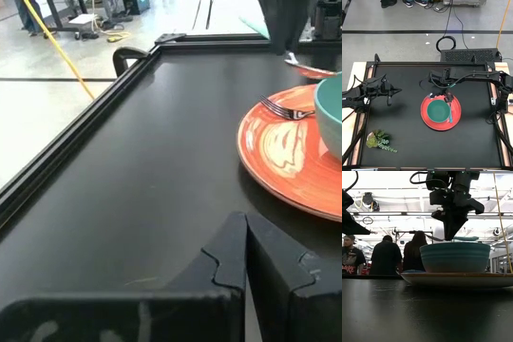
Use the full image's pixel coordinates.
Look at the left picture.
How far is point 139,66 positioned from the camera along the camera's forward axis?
0.622 m

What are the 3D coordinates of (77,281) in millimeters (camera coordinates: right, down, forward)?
(-79, 96, 279)

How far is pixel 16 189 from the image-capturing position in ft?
1.238

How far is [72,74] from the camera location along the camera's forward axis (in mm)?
2896

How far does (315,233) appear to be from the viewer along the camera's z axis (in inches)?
10.33

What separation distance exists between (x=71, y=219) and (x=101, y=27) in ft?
12.909

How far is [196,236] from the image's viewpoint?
28.9 cm

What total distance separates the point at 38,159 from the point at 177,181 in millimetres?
185

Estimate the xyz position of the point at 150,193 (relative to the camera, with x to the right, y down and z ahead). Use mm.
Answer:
(-21, 25, 348)

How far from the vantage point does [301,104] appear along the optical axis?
39.3 centimetres

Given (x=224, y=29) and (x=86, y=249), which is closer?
(x=86, y=249)

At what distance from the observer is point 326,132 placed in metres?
0.273

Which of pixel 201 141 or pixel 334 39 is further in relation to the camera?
pixel 334 39

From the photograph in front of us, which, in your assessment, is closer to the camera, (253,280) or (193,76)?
(253,280)

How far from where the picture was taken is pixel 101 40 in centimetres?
354.9

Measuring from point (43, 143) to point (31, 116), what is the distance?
431 mm

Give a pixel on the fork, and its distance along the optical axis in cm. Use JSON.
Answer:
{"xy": [290, 112], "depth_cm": 38.4}

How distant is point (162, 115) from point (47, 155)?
16.9 centimetres
